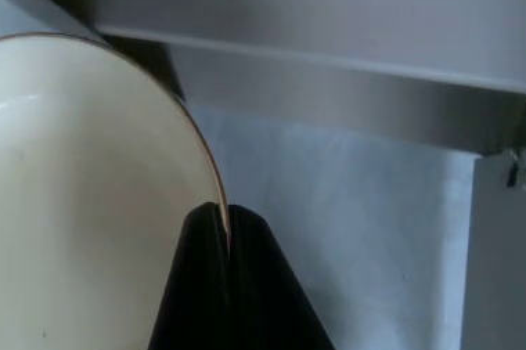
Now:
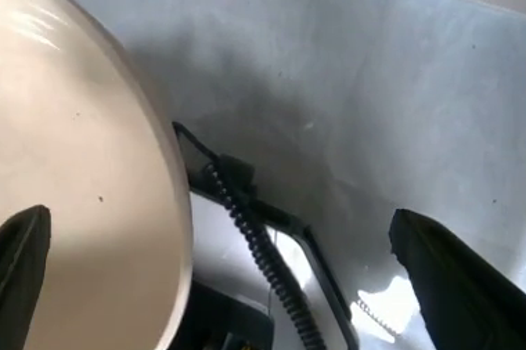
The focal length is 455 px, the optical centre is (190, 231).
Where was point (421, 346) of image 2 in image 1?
out of view
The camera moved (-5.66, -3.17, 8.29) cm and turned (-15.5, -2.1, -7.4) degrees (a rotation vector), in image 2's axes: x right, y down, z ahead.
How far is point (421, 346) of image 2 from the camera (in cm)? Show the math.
In image 1: out of view, so can't triangulate
Depth by eye ≈ 73.0 cm
